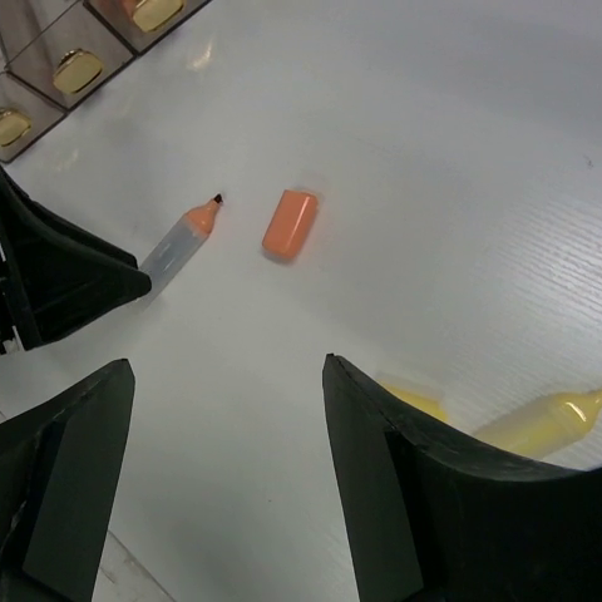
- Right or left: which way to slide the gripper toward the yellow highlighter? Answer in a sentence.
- The yellow highlighter is positioned to the gripper's right.
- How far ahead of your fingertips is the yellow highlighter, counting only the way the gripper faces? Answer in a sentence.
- Along where the gripper points, the separation between its tips and the yellow highlighter is 2.9 cm.
